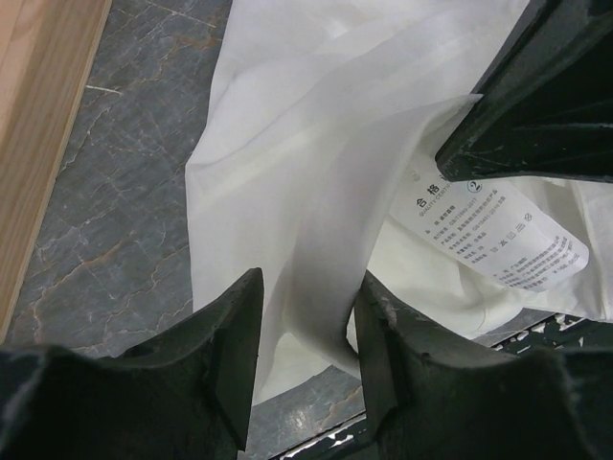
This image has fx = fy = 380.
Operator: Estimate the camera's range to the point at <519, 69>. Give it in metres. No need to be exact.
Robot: I'd say 0.10 m.
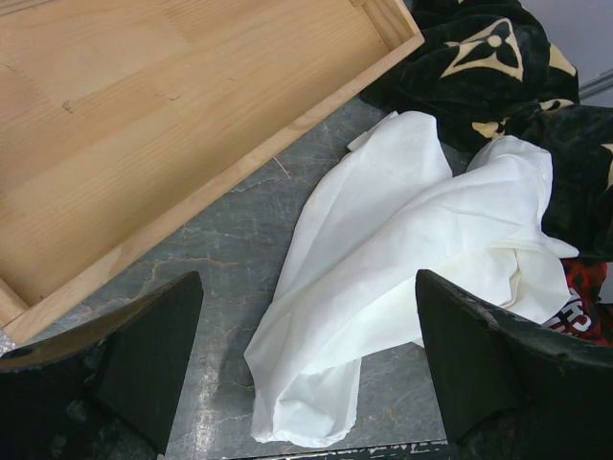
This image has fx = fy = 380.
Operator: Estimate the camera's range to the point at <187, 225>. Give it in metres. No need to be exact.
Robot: I'd say 0.36 m.
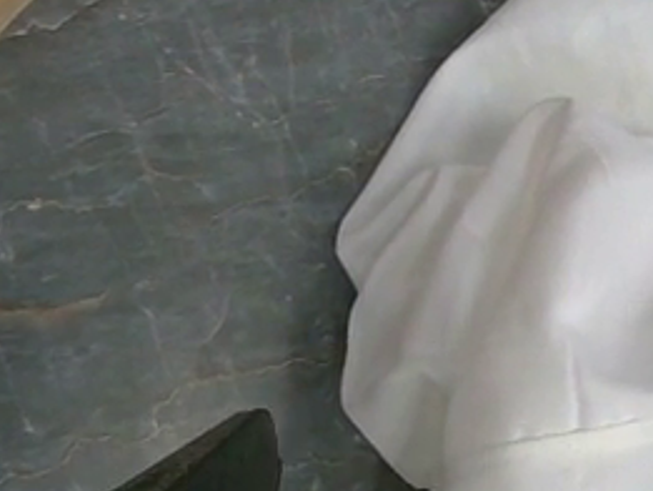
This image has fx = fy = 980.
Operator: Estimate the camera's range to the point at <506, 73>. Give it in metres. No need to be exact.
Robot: I'd say 0.33 m.
